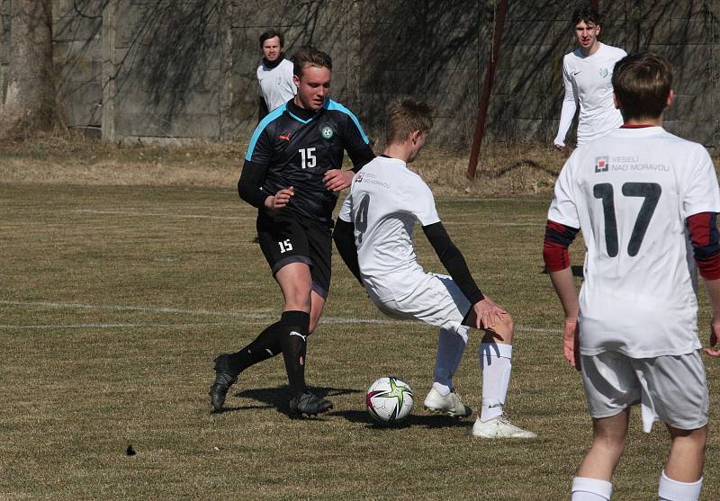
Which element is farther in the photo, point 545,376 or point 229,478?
point 545,376

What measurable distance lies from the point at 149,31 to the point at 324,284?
43.3 m

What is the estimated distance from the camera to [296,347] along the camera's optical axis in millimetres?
14711

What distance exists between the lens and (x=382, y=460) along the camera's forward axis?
1235cm

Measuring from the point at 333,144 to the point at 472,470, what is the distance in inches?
158

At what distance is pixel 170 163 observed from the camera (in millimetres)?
53844

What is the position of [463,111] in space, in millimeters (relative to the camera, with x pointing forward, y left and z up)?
(50031, -1868, 2507)

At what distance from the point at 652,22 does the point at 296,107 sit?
30.2 m

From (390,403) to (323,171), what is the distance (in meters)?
2.13

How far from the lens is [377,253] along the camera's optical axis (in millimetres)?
13820

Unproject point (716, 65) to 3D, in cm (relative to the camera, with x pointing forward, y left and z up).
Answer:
(4412, -565, 294)

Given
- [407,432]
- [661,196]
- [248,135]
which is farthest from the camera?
[248,135]

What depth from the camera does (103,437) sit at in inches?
527

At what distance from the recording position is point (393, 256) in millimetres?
13797

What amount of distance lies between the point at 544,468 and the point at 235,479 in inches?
53.1

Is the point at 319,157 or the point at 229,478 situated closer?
the point at 229,478

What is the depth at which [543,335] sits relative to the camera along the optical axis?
1962 cm

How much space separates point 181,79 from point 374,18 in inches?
246

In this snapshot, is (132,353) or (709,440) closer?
(709,440)

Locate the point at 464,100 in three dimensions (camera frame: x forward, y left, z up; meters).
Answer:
(49.84, -1.88, 2.69)

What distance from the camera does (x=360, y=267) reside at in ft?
45.7

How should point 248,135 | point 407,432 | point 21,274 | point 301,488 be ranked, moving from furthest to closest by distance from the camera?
point 248,135 → point 21,274 → point 407,432 → point 301,488

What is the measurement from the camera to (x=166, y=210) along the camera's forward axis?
40062 millimetres
